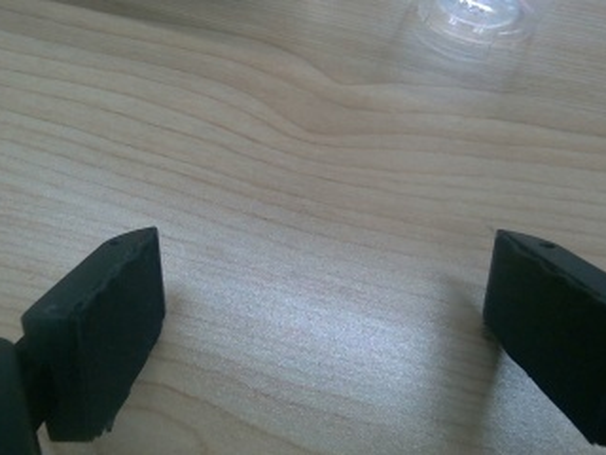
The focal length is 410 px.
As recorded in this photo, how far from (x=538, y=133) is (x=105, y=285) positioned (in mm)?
137

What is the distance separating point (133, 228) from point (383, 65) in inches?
4.05

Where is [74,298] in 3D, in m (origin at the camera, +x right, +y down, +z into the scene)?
(-0.035, 0.011, 0.062)

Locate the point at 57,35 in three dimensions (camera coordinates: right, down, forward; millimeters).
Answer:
(-92, -72, 150)

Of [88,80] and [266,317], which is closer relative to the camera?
[266,317]

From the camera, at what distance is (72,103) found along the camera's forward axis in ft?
0.439

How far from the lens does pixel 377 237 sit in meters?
0.115

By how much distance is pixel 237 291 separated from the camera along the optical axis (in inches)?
4.16

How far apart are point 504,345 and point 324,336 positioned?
0.041m

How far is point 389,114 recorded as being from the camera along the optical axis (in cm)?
13.8

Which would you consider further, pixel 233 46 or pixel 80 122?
pixel 233 46

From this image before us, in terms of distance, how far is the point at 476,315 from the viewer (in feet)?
0.348

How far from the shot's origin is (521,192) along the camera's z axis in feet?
0.411

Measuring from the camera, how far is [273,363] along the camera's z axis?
0.098 m

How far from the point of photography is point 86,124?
13.0cm

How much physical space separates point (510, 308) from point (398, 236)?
3.8 centimetres

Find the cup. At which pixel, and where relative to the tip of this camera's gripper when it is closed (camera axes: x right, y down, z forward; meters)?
[478, 19], offset (0.064, -0.089, 0.052)

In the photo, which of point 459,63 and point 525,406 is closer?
point 525,406
